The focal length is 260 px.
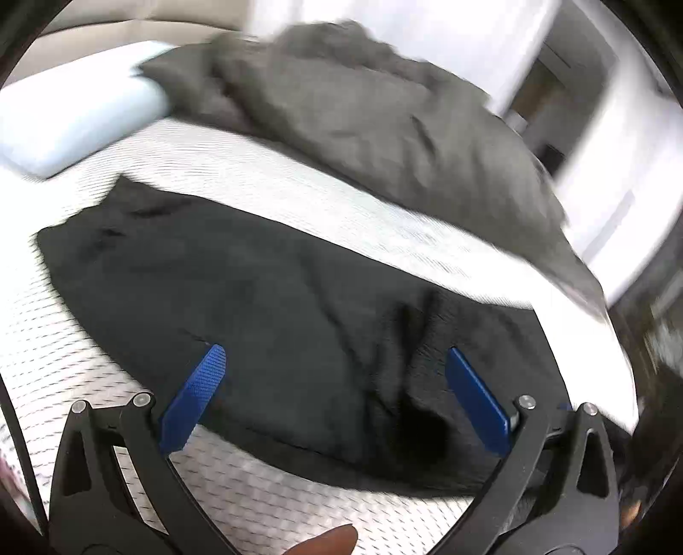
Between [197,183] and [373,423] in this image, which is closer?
[373,423]

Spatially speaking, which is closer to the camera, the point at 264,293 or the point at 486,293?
the point at 264,293

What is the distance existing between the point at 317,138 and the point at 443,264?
0.333 m

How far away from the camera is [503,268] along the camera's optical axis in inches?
20.77

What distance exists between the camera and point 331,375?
0.681 feet

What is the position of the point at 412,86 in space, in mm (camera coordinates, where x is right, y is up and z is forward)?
(178, 445, 487)

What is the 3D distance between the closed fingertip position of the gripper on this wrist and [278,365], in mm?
90

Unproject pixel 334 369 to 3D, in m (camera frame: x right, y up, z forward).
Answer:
(-0.002, -0.079, 0.212)

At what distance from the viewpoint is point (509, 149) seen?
48.1 cm

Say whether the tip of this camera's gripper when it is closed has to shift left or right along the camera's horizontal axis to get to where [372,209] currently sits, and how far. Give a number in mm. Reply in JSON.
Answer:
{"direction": "right", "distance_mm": 66}

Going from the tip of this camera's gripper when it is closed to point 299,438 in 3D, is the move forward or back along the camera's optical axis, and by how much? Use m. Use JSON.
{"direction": "forward", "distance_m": 0.034}

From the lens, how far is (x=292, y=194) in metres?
0.407

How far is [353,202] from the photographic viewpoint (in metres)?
0.470

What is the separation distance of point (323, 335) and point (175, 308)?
0.133 metres

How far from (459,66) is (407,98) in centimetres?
179.3

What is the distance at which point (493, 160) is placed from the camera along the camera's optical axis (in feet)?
1.547

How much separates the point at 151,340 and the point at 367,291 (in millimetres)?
215

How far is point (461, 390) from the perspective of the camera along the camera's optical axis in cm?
9.5

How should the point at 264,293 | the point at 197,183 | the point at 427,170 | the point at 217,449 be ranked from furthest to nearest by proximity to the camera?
the point at 427,170 → the point at 197,183 → the point at 264,293 → the point at 217,449

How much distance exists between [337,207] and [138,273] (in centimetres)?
32.5

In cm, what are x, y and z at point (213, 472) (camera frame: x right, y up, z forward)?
(-8.6, -13.8, 13.1)

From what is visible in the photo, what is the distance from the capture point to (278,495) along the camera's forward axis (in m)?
0.134

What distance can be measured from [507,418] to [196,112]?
2.147 ft

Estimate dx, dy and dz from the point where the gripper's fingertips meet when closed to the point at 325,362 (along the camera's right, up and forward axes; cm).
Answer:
(-0.9, -3.8, 8.3)

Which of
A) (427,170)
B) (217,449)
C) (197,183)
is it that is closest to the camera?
(217,449)

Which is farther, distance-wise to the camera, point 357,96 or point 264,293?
point 357,96

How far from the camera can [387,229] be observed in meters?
0.457
